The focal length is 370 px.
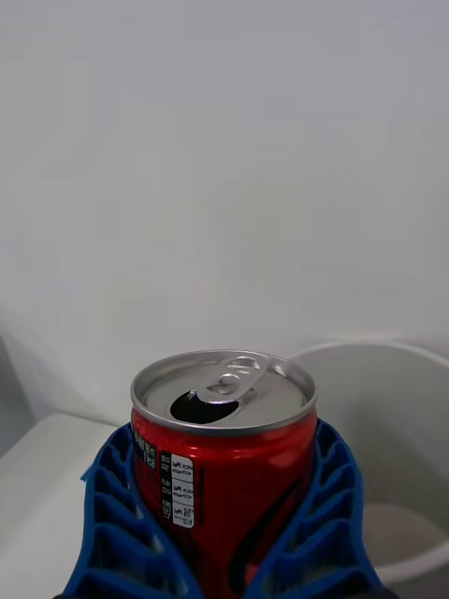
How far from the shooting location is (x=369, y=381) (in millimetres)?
354

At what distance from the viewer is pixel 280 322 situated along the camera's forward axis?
390mm

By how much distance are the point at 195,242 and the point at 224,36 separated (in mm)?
180

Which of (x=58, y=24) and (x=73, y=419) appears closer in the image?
(x=58, y=24)

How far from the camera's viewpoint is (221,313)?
42.1cm

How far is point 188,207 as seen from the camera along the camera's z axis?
0.364 meters

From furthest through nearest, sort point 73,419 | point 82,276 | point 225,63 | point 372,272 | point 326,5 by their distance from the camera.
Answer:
point 73,419
point 82,276
point 372,272
point 225,63
point 326,5

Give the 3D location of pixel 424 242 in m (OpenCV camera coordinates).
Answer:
(0.155, -0.045, 0.278)

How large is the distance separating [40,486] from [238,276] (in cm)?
54.1

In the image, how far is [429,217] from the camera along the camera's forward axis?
26.6cm

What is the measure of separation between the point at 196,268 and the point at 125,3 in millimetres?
234

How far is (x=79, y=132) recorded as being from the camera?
0.374 metres

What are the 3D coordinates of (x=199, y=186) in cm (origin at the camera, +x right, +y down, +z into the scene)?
(-2.0, -10.9, 34.5)

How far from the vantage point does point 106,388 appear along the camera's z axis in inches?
25.60

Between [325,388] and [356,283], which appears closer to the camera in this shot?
[356,283]

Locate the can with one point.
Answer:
[224, 473]

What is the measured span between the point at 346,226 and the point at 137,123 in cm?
21.0

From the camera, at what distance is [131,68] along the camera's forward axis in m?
0.312
